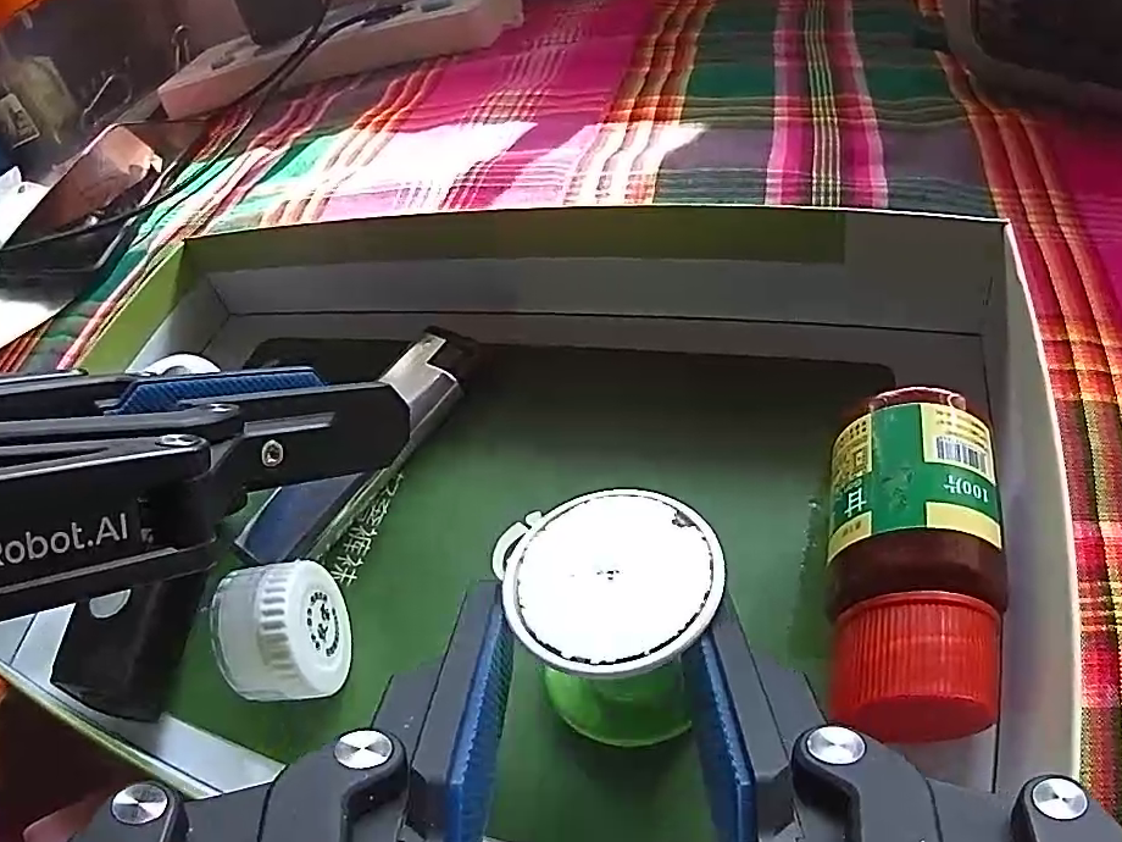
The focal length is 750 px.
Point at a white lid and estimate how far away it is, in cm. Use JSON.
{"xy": [617, 581], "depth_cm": 11.2}
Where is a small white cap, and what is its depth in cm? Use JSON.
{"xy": [278, 620], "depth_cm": 12.5}
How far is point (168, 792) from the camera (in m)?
0.07
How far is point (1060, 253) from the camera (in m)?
0.19
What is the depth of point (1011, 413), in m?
0.14
